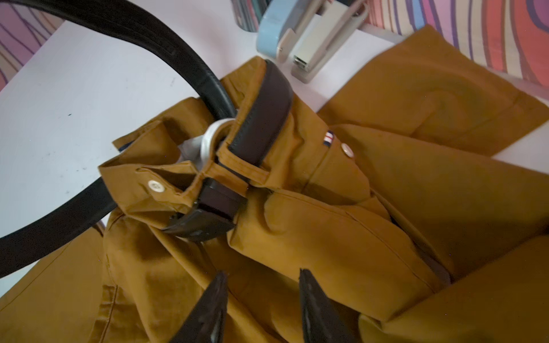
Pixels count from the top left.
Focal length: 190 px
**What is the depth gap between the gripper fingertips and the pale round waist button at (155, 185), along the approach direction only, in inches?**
For the fingertips to be even with the pale round waist button at (155, 185), the arm must advance 3.1in.

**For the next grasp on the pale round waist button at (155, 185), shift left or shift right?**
The side of the gripper that the pale round waist button at (155, 185) is on is the left.

